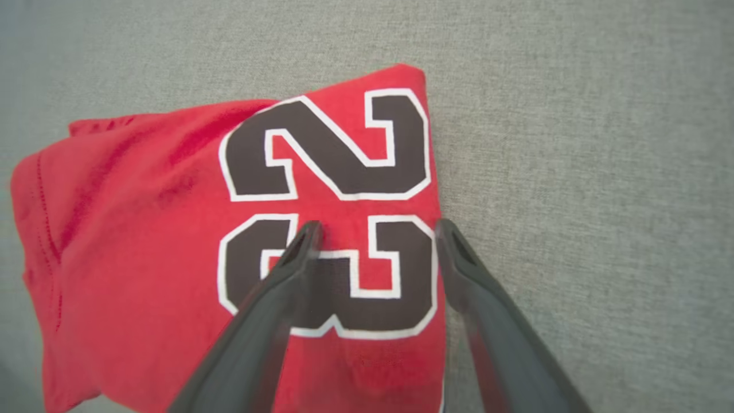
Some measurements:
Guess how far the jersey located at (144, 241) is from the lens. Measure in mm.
Close to 122 mm.

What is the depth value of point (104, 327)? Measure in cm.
Estimated at 11.8 cm.

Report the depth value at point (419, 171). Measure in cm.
Around 10.4 cm.

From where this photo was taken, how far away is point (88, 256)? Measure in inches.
Depth: 4.9 in.

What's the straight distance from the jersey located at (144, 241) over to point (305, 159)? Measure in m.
Looks like 0.083 m.

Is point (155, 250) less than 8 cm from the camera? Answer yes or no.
no

